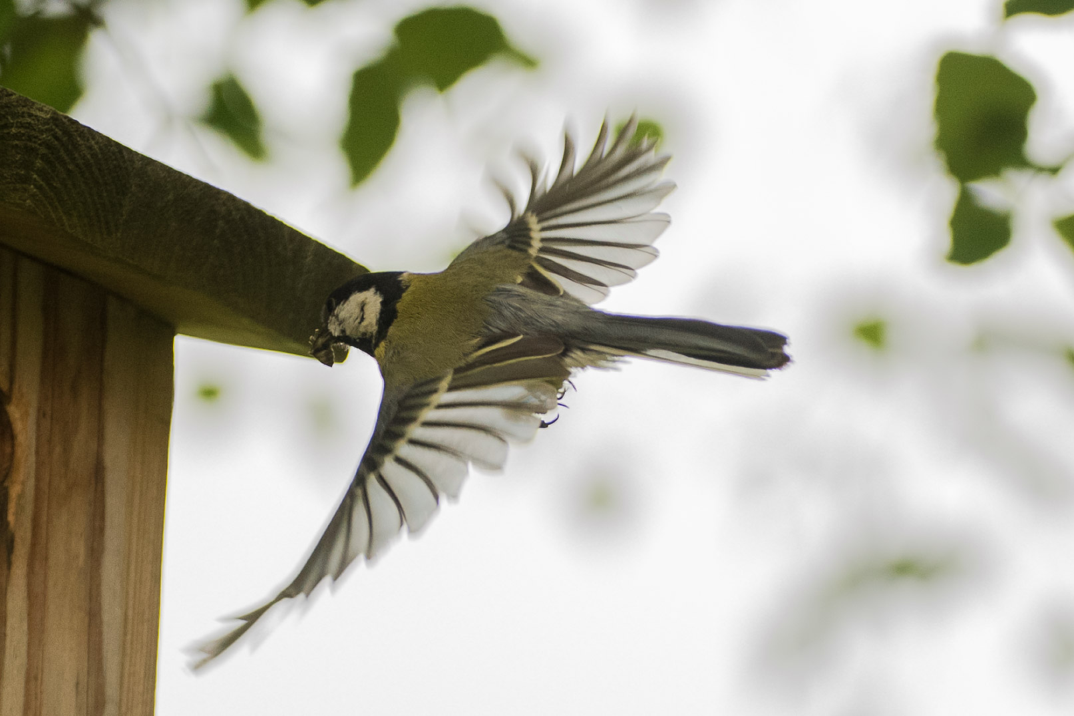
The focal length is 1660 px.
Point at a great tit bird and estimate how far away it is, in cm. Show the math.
Position in the image: (500, 347)
Edge pixels: (199, 665), (671, 188)
Span in pixels = √((671 - 199)² + (665 - 188)²) = 671 px
Physical span ≈ 19.0 cm
Depth = focal length × physical span / span in pixels = 1660 × 19.0 / 671 = 47.0 cm
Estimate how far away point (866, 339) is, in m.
0.621
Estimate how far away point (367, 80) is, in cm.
50.4
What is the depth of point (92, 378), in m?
0.500
